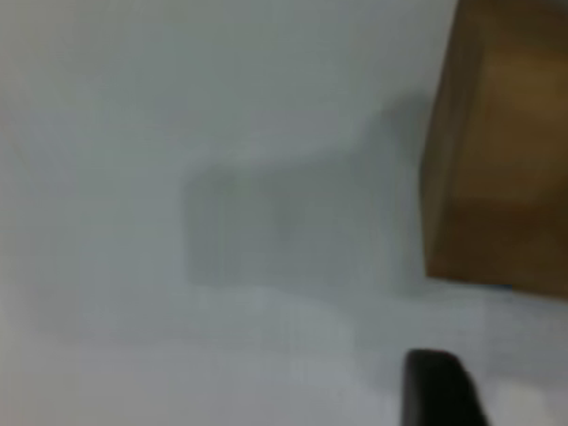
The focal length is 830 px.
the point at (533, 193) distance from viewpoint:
4 in.
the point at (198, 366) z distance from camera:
7 in.
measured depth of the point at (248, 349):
6 in.
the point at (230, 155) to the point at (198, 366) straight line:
2 in.
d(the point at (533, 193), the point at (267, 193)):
2 in.
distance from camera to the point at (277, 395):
7 in.
